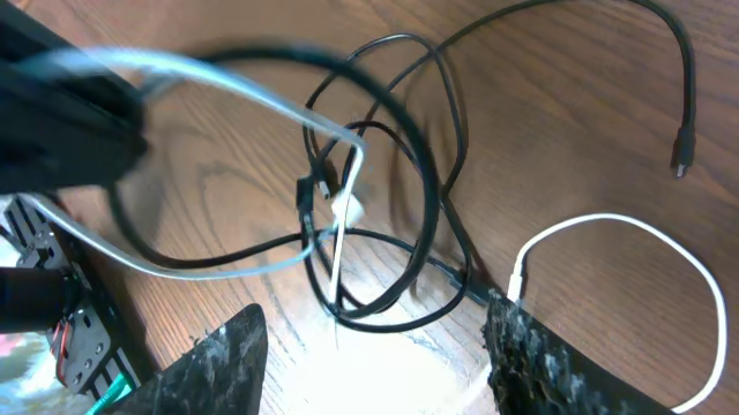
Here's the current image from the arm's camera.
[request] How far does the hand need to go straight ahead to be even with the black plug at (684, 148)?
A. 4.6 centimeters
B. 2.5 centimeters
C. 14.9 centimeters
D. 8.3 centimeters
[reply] C
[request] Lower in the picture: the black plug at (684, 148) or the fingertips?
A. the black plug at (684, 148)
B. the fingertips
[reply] B
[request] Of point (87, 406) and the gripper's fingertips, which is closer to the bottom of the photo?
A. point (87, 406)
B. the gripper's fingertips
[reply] A
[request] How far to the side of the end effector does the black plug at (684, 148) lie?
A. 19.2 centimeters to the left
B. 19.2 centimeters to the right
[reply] B
